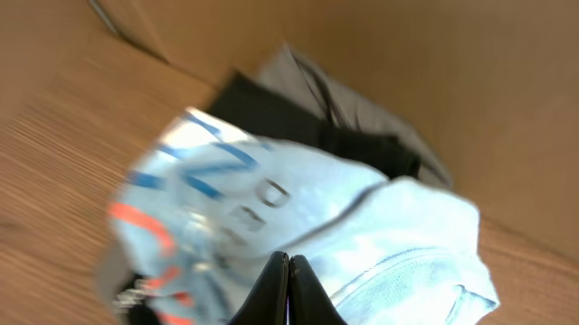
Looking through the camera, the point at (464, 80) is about 19.9 cm away.
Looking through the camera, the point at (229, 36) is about 27.9 cm away.
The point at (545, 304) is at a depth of 33.0 cm.
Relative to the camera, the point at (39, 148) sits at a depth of 34.9 cm.
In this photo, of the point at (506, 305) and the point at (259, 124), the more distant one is the point at (506, 305).
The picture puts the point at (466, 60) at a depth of 18.6 cm.
